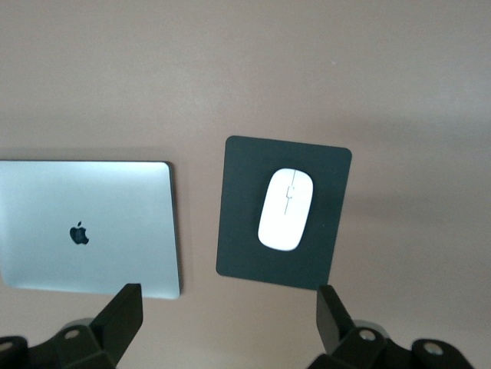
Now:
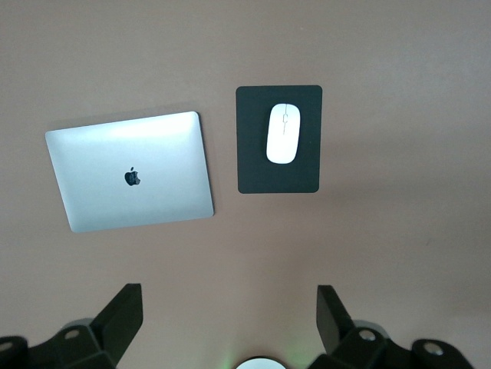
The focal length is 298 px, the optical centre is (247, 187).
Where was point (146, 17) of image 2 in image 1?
[112, 24]
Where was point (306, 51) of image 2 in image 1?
[335, 98]
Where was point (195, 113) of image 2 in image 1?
[165, 165]
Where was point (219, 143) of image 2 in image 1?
[197, 207]
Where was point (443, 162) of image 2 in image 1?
out of view
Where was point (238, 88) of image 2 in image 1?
[229, 138]
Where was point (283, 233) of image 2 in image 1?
[270, 334]
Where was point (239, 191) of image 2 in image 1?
[217, 271]
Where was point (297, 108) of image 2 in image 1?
[310, 178]
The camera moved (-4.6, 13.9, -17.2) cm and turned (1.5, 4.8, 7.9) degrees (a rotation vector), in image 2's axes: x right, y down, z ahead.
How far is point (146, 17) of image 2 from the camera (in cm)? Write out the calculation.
In image 1: (112, 24)
Lens distortion: small
Without the rotation = (112, 24) rotated by (-1.5, -4.8, -7.9) degrees = (61, 49)
Disparity in x = 61 - 146 = -85 px
Pixels from centre = 61 - 247 = -186 px
Depth = (focal length · move right - pixels from centre · move ahead) / disparity = (298 · (-4.6) - (-186) · (-17.2)) / (-85) = (-1370.8 - 3199.2) / (-85) = -4570 / (-85) = 53.8 cm
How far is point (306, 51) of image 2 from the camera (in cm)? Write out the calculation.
In image 1: (335, 98)
Lens distortion: small
Without the rotation = (335, 98) rotated by (-1.5, -4.8, -7.9) degrees = (296, 99)
Disparity in y = 99 - 51 = 48 px
Pixels from centre = 99 - 187 = -88 px
Depth = (focal length · move down - pixels from centre · move ahead) / disparity = (298 · 13.9 - (-88) · (-17.2)) / 48 = (4142.2 - 1513.6) / 48 = 2628.6 / 48 = 54.8 cm
